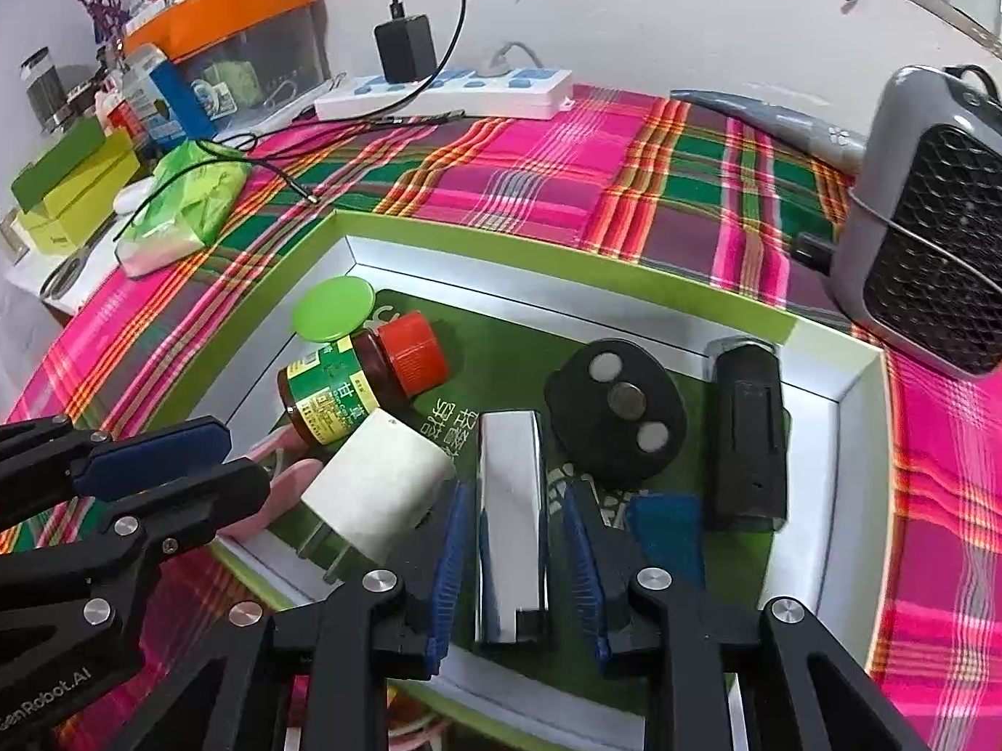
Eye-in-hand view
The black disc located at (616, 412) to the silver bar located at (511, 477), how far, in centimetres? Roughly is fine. 4
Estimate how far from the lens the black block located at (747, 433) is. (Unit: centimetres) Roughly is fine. 12
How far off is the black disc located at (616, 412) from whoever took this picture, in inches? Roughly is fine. 5
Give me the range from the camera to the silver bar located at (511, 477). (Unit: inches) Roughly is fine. 5
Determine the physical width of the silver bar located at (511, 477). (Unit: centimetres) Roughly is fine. 2
